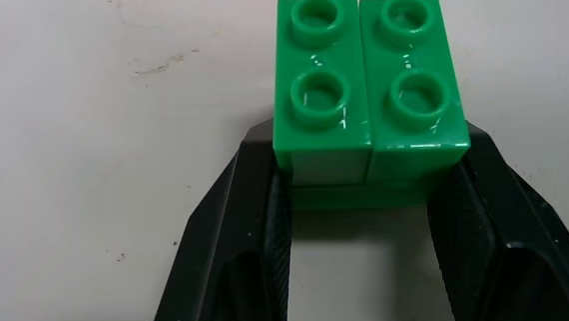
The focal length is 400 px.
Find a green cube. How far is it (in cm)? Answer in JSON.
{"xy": [322, 123], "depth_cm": 6.7}
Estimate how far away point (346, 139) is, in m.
0.067
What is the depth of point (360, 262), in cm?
8.7
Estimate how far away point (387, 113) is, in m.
0.070
